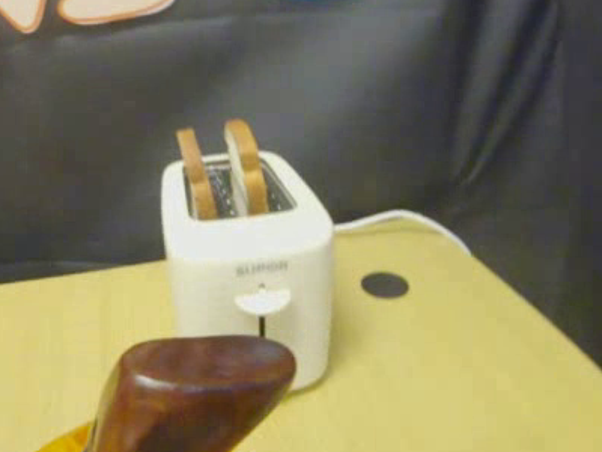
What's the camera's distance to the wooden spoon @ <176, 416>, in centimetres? 7.5 centimetres
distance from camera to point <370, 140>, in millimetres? 674 millimetres
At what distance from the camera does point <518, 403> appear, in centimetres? 37.2 centimetres
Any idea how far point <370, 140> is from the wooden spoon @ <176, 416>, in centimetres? 63.5 centimetres
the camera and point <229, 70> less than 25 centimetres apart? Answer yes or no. no
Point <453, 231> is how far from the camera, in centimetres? 76.2 centimetres
